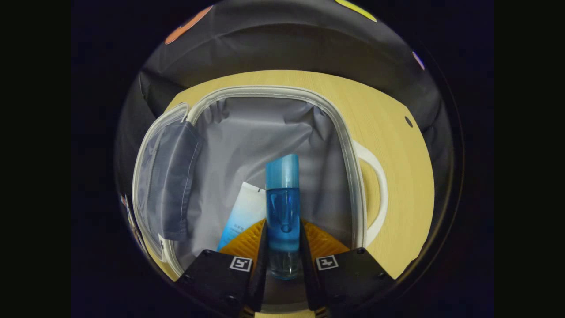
The camera sees the tall blue translucent plastic bottle at (283,207) at a depth of 0.11 m.
With the spot at (377,195) set to zero depth, the spot at (360,105) sits at 0.08 m.
The depth of the spot at (215,151) is 0.22 m.
The distance from the camera to the spot at (378,108) comes out to 0.31 m.
The depth at the spot at (306,255) is 0.08 m.
